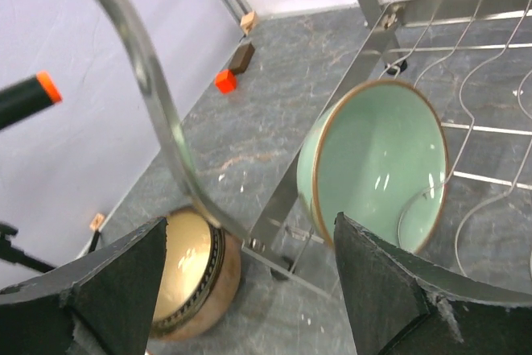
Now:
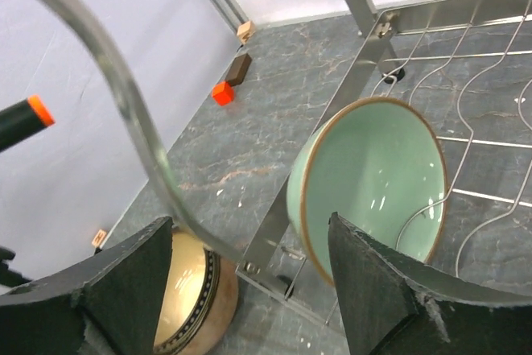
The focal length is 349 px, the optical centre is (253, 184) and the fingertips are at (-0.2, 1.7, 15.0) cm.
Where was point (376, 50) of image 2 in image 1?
[381, 41]
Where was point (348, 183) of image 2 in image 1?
[354, 164]
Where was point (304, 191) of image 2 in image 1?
[317, 166]
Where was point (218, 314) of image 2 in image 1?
[222, 289]
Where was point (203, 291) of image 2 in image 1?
[208, 267]
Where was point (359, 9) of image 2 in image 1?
[367, 0]
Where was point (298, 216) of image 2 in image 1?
[310, 189]
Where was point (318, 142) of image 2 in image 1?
[330, 120]
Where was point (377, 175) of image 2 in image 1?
[382, 157]
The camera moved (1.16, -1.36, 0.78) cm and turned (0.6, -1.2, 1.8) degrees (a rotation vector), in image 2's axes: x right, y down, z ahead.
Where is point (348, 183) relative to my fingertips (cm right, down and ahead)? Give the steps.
In image 1: (354, 164)
Lens distortion: small
Without the rotation = (354, 164) rotated by (-0.6, 1.2, -1.8) degrees = (361, 164)
Parallax in y = 164 − 183 = -19 px
Pixels from centre = 164 − 184 = -20 px
Depth = (focal length × move down − pixels from centre × move ahead) / parallax = (349 × (-1.36) − (-20) × 0.78) / (-19) = (-474.64 − (-15.6)) / (-19) = -459.04 / (-19) = 24.2 cm
Right of the camera = (x − centre x) × depth / focal length = (348 − 253) × 24.2 / 349 = 6.6 cm
Down from the camera = (y − centre y) × depth / focal length = (183 − 184) × 24.2 / 349 = -0.1 cm
From the fingertips = (right, down, depth) − fingertips = (6.6, -0.1, 24.2) − (-0.2, 1.7, 15.0) = (6.8, -1.8, 9.2) cm
Would closing now pinch that exact spot? no
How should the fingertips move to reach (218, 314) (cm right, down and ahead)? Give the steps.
In image 1: (222, 289)
Lens distortion: small
Without the rotation = (222, 289) rotated by (-0.6, 1.2, -1.8) degrees = (233, 294)
Parallax in y = 294 − 314 = -20 px
Pixels from centre = 294 − 184 = 110 px
Depth = (focal length × move down − pixels from centre × move ahead) / parallax = (349 × (-1.36) − 110 × 0.78) / (-20) = (-474.64 − 85.8) / (-20) = -560.44 / (-20) = 28.0 cm
Right of the camera = (x − centre x) × depth / focal length = (218 − 253) × 28.0 / 349 = -2.8 cm
Down from the camera = (y − centre y) × depth / focal length = (314 − 184) × 28.0 / 349 = 10.4 cm
From the fingertips = (right, down, depth) − fingertips = (-2.8, 10.4, 28.0) − (-0.2, 1.7, 15.0) = (-2.6, 8.7, 13.0) cm
Would closing now pinch that exact spot? no
